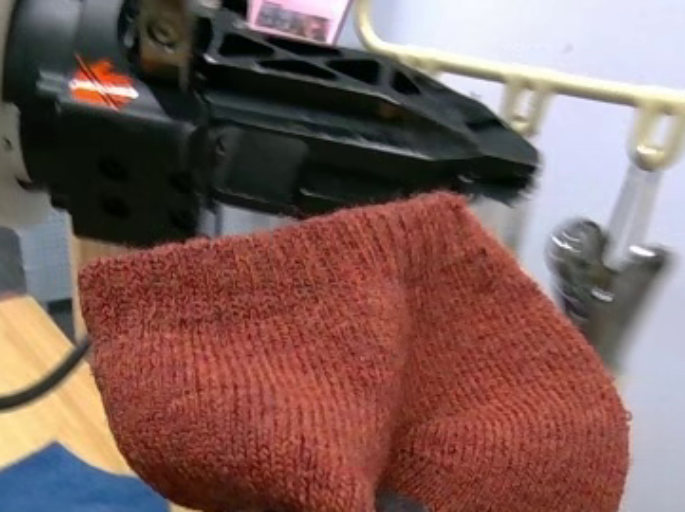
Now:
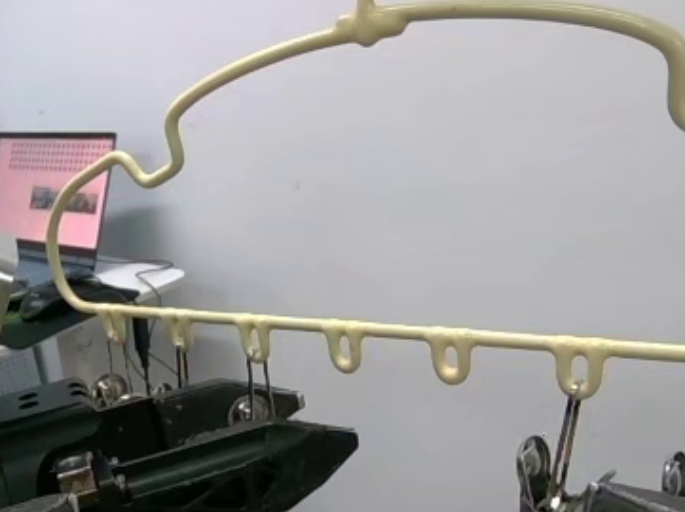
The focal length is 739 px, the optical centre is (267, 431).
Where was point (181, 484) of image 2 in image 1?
moved
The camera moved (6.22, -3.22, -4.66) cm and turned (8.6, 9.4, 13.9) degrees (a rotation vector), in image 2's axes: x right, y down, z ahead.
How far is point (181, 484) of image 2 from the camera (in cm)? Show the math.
Match in image 1: it moved, so can't triangulate
Depth by eye ≈ 18.3 cm
